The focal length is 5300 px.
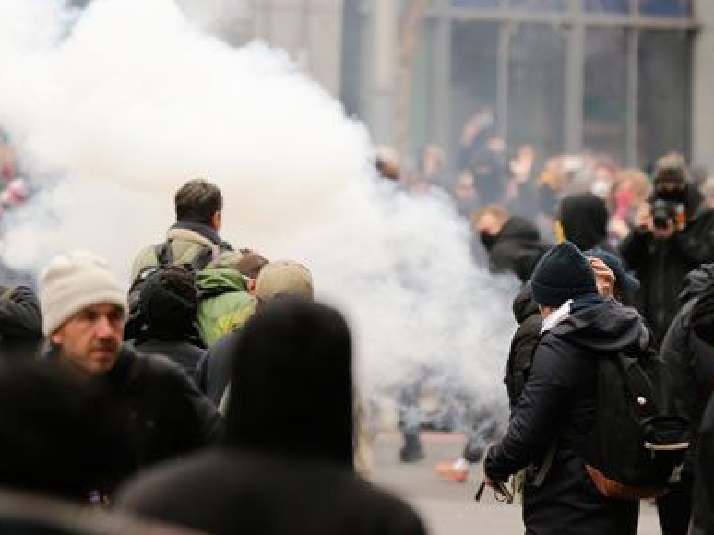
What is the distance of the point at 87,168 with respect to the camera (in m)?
26.8

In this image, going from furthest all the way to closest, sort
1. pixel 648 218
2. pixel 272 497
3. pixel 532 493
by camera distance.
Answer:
1. pixel 648 218
2. pixel 532 493
3. pixel 272 497

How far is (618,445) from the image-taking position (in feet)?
55.1

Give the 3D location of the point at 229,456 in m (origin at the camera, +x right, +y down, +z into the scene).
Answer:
(-0.20, 0.30, 8.38)

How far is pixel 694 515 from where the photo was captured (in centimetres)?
1367

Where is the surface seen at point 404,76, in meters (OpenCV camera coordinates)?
(0.44, -1.75, 48.68)

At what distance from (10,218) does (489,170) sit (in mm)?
14351

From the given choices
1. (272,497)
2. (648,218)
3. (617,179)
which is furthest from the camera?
(617,179)

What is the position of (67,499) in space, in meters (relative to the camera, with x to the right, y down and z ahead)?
(-0.37, 0.30, 6.83)

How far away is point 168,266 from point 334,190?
9.16 metres

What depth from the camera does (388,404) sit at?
31.0 metres

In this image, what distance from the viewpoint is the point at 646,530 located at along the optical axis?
26.8m

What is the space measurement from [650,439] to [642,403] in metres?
0.12

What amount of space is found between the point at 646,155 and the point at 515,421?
40.8m

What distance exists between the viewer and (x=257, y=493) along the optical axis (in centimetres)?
822

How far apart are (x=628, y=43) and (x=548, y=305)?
40.0 metres

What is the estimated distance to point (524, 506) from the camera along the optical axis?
1713cm

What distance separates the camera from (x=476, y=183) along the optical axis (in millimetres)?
43037

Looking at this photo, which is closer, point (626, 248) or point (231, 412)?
point (231, 412)

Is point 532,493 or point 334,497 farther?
point 532,493

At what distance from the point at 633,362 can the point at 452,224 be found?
12228 millimetres

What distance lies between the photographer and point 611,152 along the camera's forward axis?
189 ft

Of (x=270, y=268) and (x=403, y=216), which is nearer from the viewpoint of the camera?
(x=270, y=268)
